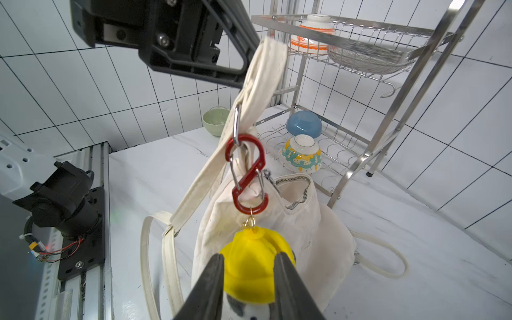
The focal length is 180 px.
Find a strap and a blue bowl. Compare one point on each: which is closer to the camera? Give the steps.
Strap: at (360, 259), depth ≈ 36.3 cm
Blue bowl: at (304, 123), depth ≈ 54.6 cm
Depths: 36.3 < 54.6
Closer to the camera: strap
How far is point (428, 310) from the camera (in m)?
0.309
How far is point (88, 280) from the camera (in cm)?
32.7
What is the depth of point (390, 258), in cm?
36.6
